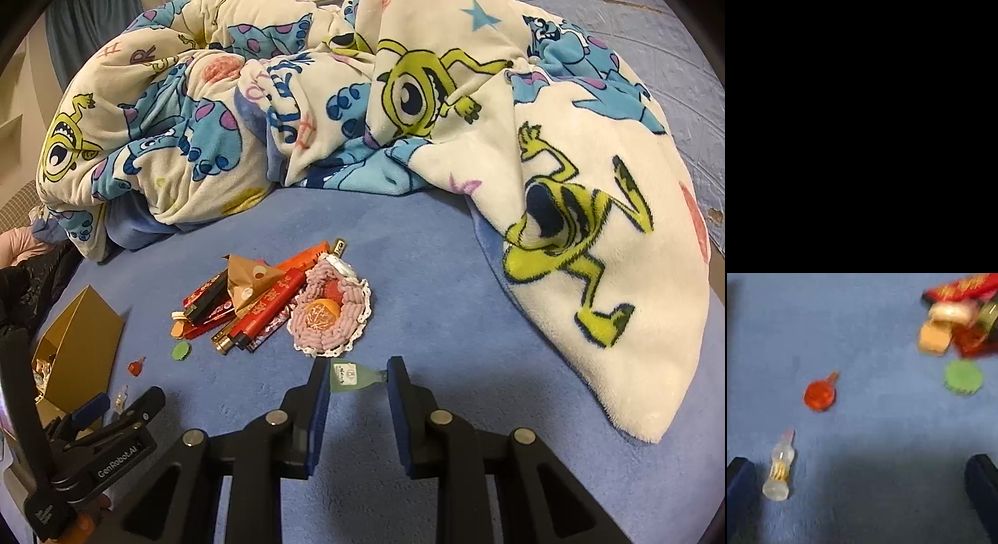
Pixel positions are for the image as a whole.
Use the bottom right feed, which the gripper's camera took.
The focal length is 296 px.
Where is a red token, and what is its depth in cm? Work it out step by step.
Position in the image: (819, 393)
Edge pixels: (804, 389), (836, 392)
Apparent size = √((836 − 804)² + (392 − 389)²) = 32 px
Real size ≈ 1.5 cm
Distance = focal length × real size / apparent size = 296 × 1.5 / 32 = 13.9 cm
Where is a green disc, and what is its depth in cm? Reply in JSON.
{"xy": [961, 376], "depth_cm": 14.5}
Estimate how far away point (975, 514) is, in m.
0.10
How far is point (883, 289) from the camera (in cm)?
19.7
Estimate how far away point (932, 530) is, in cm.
10.2
